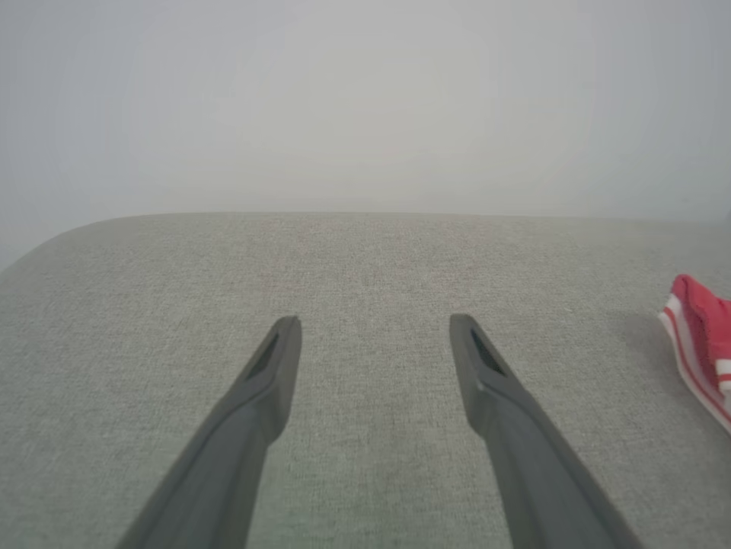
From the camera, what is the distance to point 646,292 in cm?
26.3

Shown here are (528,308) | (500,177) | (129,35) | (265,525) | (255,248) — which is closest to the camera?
(265,525)

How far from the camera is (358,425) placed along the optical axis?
184 mm

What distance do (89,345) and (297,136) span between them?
15.04 inches

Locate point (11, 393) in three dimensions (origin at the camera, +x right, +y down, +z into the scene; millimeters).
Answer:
(-200, 68, 210)

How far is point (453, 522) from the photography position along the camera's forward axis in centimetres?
15.1

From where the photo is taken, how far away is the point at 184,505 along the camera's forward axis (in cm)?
5.8

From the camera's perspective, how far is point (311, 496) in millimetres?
160

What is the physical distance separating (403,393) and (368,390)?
1.9 cm

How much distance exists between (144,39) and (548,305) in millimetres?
544

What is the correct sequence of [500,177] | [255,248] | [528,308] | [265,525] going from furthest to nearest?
[500,177], [255,248], [528,308], [265,525]

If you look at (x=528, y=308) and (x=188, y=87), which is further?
(x=188, y=87)

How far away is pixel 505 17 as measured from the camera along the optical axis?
0.441 m

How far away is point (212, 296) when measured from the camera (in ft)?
0.893

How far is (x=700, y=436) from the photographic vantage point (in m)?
0.174

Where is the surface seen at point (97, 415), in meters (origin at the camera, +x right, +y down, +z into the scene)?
(-0.139, 0.073, 0.196)

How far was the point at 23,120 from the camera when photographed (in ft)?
1.653

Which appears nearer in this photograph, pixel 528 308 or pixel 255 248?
pixel 528 308

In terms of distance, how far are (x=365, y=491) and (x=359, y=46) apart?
0.485 metres

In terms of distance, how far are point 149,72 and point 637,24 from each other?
2.092ft

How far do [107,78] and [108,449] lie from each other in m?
0.497

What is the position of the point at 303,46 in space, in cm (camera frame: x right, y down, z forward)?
(-7.8, -28.8, 45.7)

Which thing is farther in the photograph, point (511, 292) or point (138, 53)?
point (138, 53)
